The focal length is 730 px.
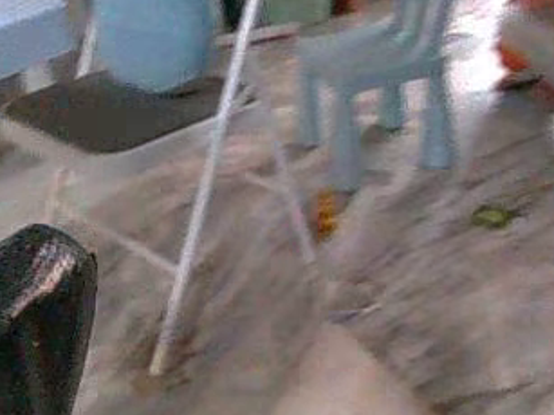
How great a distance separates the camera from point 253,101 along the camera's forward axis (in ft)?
4.030

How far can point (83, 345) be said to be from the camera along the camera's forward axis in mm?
93

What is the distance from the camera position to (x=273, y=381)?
1177mm

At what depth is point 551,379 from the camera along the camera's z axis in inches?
44.70

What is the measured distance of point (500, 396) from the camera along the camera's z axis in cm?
111.6

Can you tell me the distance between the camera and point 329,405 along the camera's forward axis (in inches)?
44.44

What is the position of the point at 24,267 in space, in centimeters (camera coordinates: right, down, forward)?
(-2.8, 0.7, 8.1)

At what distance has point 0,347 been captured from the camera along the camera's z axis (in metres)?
0.069

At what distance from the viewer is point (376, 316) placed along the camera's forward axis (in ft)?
4.229

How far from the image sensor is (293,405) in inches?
44.65
